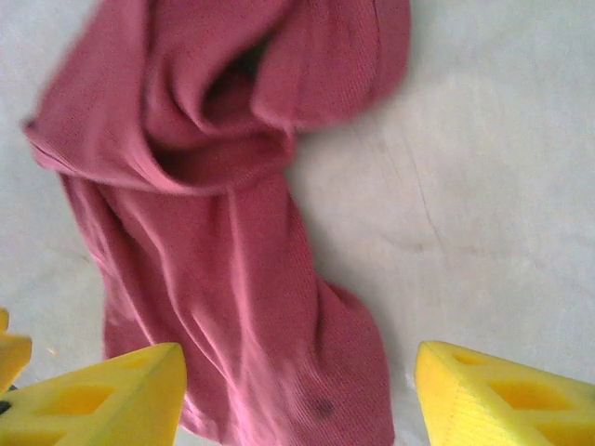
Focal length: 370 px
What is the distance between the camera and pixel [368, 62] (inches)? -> 6.2
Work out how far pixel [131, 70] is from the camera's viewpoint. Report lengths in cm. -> 17.5
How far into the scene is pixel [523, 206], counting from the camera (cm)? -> 16.1
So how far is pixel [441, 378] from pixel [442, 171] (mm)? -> 120
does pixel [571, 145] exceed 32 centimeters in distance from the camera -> no
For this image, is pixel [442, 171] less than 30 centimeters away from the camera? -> yes
